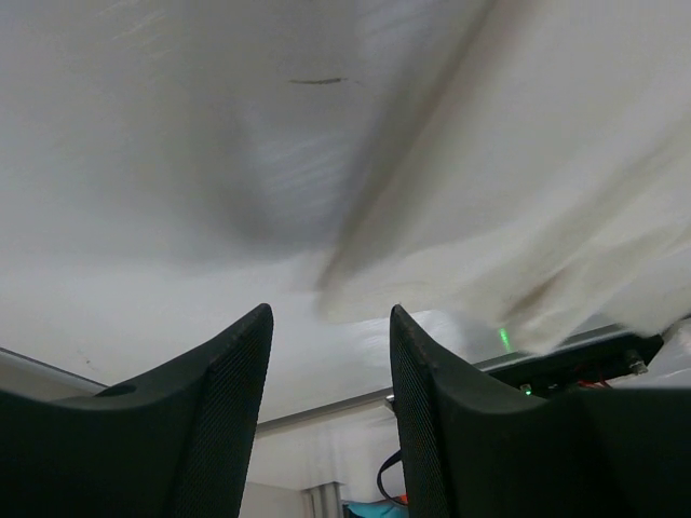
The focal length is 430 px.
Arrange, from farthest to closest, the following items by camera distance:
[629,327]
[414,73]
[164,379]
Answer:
[629,327] → [414,73] → [164,379]

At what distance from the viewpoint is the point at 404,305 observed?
0.215 meters

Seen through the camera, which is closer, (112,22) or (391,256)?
(112,22)

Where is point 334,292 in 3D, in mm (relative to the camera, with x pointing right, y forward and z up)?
(-5, 194, -14)

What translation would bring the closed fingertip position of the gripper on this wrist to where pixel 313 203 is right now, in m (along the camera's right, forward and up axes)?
(-0.005, -0.003, 0.037)

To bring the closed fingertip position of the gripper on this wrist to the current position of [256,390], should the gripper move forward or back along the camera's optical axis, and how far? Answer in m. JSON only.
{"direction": "back", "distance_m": 0.025}

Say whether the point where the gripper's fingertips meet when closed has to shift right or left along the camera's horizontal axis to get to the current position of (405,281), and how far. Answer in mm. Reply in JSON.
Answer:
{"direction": "right", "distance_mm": 34}

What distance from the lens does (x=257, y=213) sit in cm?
14.5

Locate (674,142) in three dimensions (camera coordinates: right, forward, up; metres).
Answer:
(0.118, 0.150, 0.043)

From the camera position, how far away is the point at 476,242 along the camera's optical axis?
180mm

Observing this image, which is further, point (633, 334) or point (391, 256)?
point (633, 334)

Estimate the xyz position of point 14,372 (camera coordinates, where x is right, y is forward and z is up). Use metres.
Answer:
(-0.163, 0.206, -0.054)

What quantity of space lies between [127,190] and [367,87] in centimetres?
7.8

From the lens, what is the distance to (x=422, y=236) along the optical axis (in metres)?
0.171

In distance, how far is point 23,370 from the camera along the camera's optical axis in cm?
20.6

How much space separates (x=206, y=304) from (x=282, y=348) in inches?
2.38

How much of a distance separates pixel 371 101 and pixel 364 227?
5.3cm

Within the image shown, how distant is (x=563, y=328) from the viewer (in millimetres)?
260

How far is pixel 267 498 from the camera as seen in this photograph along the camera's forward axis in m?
0.479

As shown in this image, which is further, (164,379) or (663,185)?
(663,185)

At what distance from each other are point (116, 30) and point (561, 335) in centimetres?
27.5

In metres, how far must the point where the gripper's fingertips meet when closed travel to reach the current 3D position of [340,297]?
0.049

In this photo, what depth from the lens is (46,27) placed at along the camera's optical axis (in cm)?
9.0

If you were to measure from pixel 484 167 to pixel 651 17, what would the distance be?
0.057m

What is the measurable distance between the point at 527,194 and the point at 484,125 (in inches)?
1.69

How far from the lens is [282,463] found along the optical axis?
1.374 feet

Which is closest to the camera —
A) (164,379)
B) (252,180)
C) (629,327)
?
(164,379)
